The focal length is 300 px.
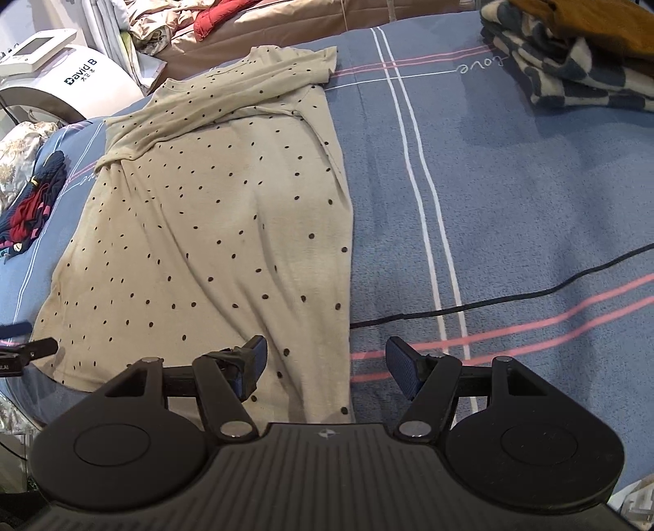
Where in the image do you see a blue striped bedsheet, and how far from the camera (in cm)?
[511, 196], 18.9 cm

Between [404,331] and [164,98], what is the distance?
511 millimetres

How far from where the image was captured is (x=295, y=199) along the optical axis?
0.23 metres

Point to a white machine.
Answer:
(70, 78)

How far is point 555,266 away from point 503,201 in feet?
0.20

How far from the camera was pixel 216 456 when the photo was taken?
0.05m

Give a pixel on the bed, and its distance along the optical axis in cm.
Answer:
[491, 204], 19.1 cm

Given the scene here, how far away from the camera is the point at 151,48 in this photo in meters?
0.76

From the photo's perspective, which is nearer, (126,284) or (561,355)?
(561,355)

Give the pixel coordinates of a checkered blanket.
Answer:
(564, 78)

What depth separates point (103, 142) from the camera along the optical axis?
1.341 ft

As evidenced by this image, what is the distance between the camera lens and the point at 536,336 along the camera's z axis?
0.14 m

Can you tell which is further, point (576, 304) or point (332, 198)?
point (332, 198)

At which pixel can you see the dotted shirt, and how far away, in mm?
(213, 229), 236 mm

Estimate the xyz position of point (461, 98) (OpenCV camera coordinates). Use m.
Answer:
(0.134, -0.172, 0.249)

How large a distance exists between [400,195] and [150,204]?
25.0 centimetres

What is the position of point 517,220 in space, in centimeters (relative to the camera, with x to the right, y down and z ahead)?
(13.2, -3.3, 17.9)

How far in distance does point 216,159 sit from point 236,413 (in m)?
0.29

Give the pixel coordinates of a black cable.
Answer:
(512, 297)

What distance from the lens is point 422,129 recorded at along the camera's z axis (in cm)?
24.0

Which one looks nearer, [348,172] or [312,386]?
[312,386]

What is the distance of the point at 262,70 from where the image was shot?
318mm

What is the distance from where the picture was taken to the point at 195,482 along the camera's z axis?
0.127 ft
